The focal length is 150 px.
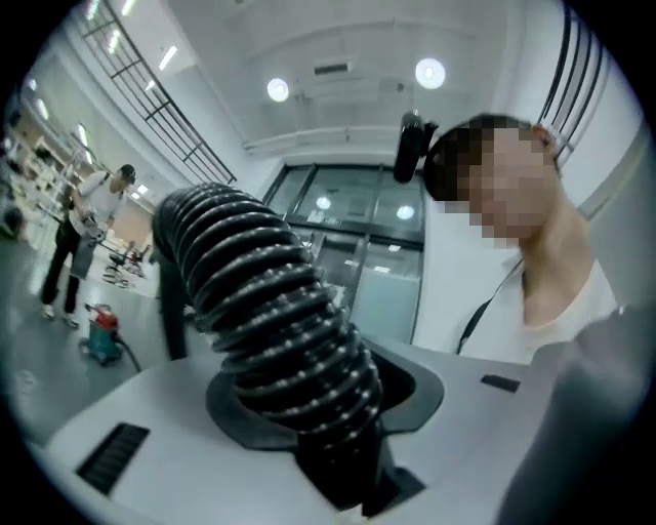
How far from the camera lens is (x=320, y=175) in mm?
3654

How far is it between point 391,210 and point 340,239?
3.827ft

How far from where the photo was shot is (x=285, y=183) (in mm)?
3923

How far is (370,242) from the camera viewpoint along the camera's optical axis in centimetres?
256.2

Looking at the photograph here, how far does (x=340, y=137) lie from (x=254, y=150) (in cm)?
271.1

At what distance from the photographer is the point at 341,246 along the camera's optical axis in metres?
2.61

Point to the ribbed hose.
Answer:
(277, 328)

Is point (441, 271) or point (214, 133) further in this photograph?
point (214, 133)

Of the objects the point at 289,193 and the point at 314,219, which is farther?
the point at 289,193

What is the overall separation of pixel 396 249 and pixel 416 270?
46.4 cm

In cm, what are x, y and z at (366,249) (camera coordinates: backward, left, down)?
(-246.3, -64.0, -16.2)

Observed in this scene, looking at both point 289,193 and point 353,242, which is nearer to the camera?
point 353,242

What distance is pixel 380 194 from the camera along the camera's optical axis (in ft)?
9.82

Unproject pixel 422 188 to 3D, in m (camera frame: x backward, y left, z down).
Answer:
(-2.797, -2.020, -1.510)

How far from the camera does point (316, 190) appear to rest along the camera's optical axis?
3.49 meters

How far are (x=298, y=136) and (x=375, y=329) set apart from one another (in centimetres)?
449.7

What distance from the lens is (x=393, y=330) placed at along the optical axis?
1981 millimetres

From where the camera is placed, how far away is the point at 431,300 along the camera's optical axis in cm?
166.0
